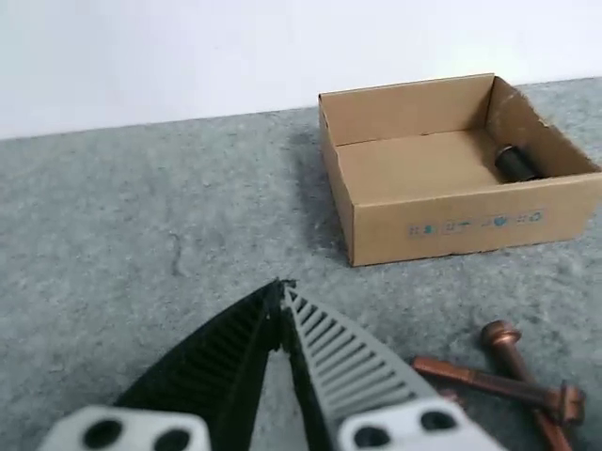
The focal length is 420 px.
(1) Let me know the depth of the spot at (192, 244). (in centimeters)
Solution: 31.6cm
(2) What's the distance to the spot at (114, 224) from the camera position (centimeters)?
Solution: 34.2cm
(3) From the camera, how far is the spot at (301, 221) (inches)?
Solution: 12.8in
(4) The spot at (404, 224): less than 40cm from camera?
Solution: yes
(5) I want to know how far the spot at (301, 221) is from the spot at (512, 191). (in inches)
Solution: 5.7in
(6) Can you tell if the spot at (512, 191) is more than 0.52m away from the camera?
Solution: no
